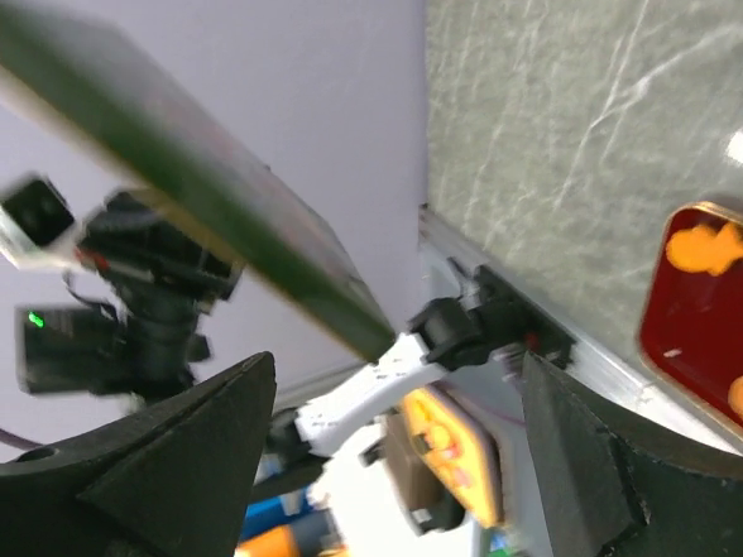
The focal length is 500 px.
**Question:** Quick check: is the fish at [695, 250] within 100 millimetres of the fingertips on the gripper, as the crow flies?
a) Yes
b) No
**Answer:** b

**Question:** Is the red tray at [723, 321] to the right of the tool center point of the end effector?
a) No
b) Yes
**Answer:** b

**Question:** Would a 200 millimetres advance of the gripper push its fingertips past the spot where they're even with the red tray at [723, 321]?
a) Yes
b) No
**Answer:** a

